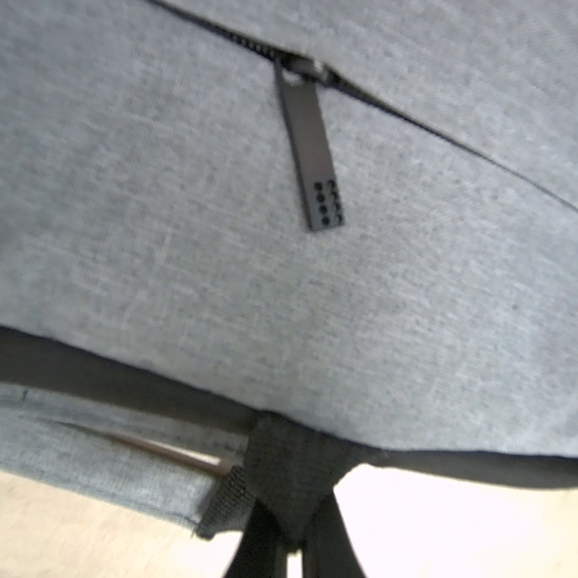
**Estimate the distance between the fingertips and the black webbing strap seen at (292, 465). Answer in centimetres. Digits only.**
1.5

